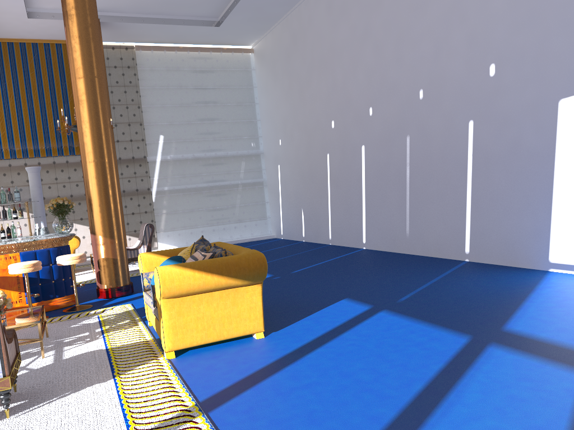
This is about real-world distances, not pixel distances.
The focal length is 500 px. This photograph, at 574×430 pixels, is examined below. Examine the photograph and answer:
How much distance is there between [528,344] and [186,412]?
262cm

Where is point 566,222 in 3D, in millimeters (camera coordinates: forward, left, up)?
(6162, -3330, -28)

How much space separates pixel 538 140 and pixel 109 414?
5.80 m

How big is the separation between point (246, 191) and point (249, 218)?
31.5 inches

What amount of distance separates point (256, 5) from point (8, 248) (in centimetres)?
804

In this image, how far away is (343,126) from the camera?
1075 centimetres

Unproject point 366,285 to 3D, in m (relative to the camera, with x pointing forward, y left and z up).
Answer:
(6.70, -0.93, -0.88)

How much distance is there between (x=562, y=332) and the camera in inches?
160

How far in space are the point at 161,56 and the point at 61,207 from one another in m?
7.90

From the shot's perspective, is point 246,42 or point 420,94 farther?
point 246,42

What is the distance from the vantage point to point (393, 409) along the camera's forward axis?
2996mm

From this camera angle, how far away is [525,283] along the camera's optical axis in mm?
5902

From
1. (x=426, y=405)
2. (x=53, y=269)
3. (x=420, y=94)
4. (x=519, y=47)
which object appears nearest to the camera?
(x=426, y=405)

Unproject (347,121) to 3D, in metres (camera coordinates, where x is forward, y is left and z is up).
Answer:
(10.56, -1.06, 2.09)

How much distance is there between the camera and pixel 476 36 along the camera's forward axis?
23.4 feet

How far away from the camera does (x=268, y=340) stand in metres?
4.67

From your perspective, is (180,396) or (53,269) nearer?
(180,396)

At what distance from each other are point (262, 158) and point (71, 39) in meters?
8.14

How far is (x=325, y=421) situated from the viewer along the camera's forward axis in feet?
9.62

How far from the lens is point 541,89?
6266 millimetres

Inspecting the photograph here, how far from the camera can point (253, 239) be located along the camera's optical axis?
14.8m

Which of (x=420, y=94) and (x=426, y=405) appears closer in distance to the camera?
(x=426, y=405)

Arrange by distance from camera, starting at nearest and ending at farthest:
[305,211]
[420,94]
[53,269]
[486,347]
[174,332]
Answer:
1. [486,347]
2. [174,332]
3. [53,269]
4. [420,94]
5. [305,211]
